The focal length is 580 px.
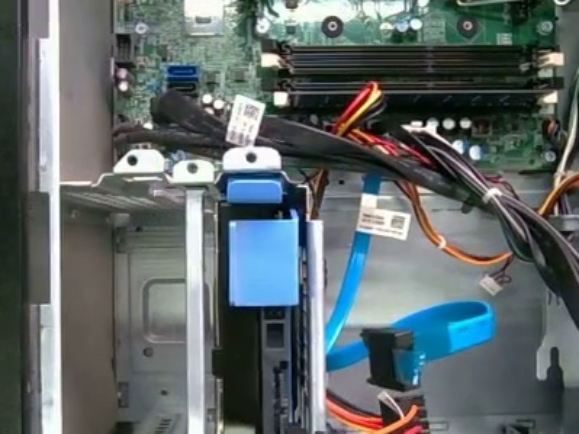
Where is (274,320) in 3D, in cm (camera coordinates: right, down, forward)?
(-0.5, 3.2, 17.8)

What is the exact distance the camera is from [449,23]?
0.324 metres

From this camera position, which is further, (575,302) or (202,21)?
(202,21)

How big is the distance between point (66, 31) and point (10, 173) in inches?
4.49

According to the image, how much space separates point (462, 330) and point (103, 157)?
19.5 centimetres

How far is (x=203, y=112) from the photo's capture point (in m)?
0.250

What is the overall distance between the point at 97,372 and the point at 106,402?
0.022 metres

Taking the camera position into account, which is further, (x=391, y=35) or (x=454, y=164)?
(x=391, y=35)

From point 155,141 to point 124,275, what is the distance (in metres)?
0.093

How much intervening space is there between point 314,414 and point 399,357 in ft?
0.125

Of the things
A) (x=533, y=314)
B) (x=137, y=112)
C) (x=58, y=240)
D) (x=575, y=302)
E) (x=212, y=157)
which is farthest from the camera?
(x=533, y=314)

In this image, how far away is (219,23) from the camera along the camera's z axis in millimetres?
318

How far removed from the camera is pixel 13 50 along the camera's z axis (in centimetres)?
15.7

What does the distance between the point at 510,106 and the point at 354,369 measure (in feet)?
0.551

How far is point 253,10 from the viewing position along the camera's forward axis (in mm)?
319

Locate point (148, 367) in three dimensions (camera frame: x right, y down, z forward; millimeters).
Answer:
(-79, 85, 319)

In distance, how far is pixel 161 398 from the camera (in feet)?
1.045

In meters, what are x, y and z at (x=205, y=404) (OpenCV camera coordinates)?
(-0.026, 0.058, 0.174)

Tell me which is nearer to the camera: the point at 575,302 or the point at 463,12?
the point at 575,302

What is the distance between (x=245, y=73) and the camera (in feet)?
1.045

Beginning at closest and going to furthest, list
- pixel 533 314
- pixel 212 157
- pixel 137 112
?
pixel 212 157, pixel 137 112, pixel 533 314

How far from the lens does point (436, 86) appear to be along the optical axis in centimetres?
31.4

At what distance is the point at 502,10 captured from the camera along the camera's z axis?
327 millimetres
